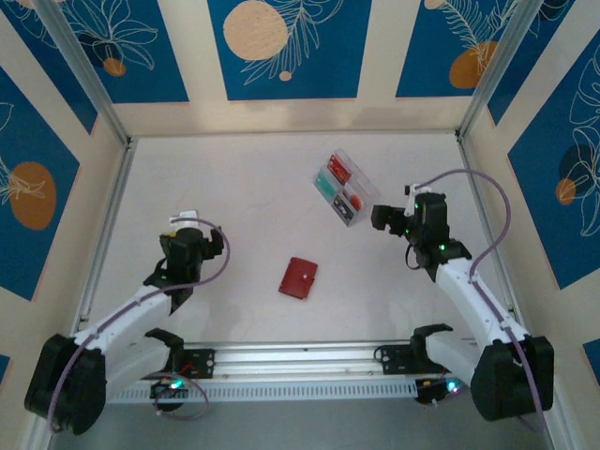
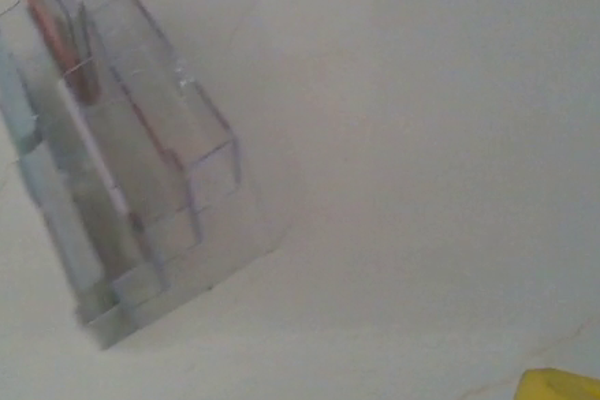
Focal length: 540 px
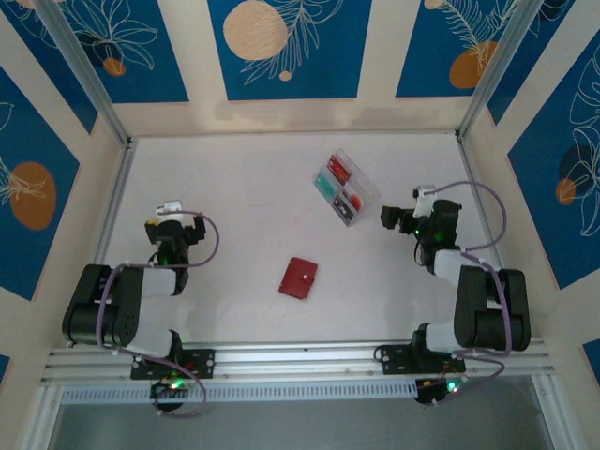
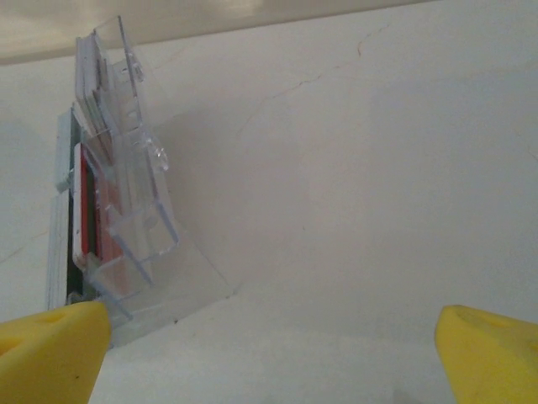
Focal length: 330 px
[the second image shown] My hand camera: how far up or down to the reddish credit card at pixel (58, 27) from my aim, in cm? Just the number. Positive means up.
3.1
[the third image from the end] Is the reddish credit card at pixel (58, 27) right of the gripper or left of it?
left
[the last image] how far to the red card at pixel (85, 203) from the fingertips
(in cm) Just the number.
13.5
